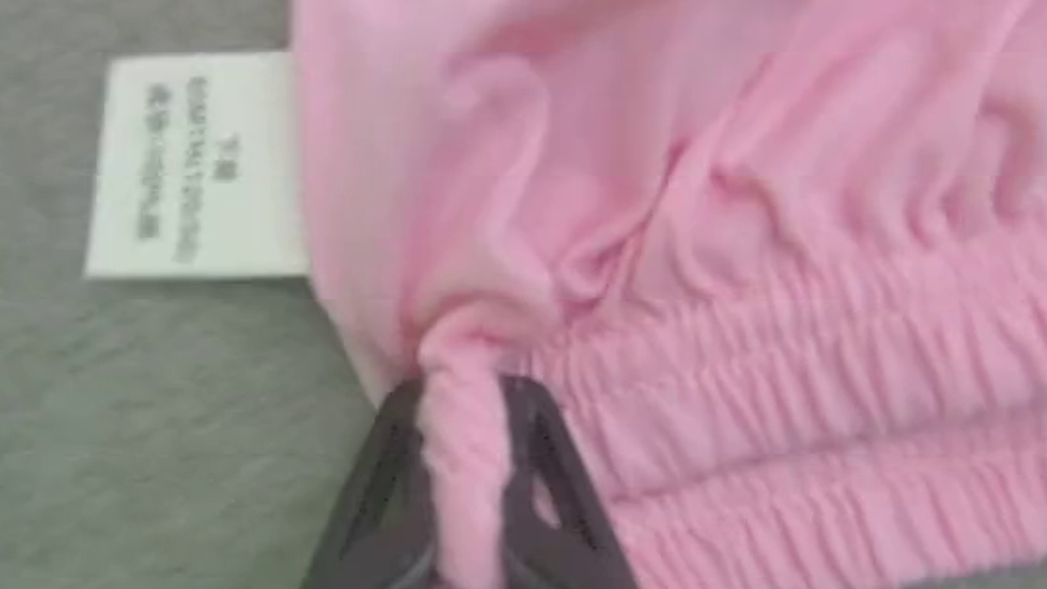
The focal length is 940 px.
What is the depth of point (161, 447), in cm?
10.0
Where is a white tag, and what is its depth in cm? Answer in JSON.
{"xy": [199, 167], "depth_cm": 10.5}
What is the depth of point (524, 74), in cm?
10.1
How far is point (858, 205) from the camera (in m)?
0.104
